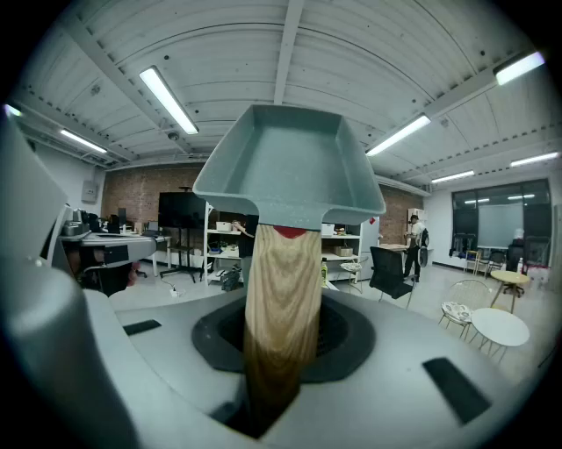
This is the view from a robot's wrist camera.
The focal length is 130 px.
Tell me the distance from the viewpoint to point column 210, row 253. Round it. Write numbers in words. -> Two hundred thirteen centimetres.
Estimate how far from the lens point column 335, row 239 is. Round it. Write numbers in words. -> Three hundred nine centimetres.
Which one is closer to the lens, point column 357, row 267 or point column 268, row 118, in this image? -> Point column 268, row 118.
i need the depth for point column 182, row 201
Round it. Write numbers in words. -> Two hundred thirty-five centimetres.
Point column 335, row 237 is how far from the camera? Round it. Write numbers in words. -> Two hundred thirty-nine centimetres.
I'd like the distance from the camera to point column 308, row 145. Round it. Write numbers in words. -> Seventeen centimetres.
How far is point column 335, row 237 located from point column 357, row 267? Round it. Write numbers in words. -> Seventy-one centimetres.
